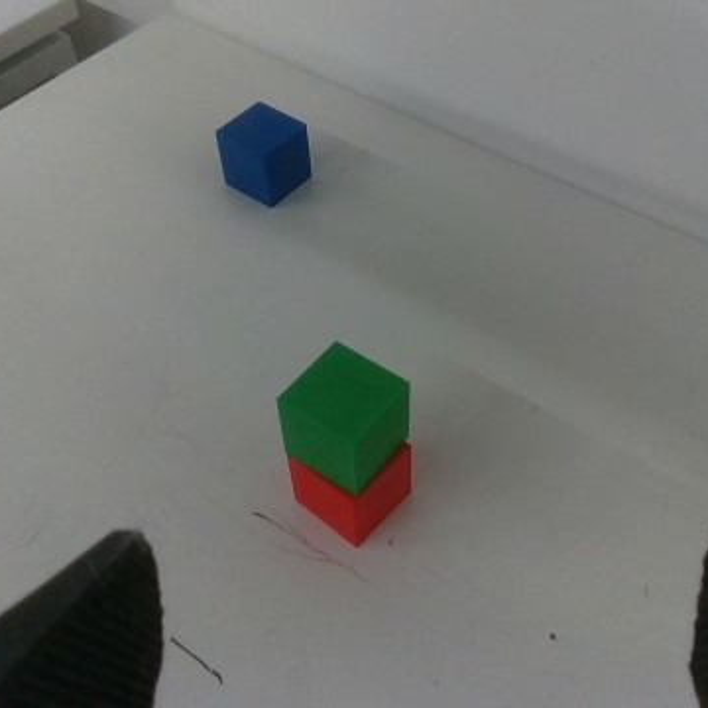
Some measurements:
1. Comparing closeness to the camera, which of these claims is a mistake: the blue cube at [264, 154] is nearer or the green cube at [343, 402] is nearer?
the blue cube is nearer
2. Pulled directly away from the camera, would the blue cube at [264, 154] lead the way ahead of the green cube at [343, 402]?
yes
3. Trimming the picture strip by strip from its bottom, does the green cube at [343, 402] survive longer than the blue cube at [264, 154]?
no
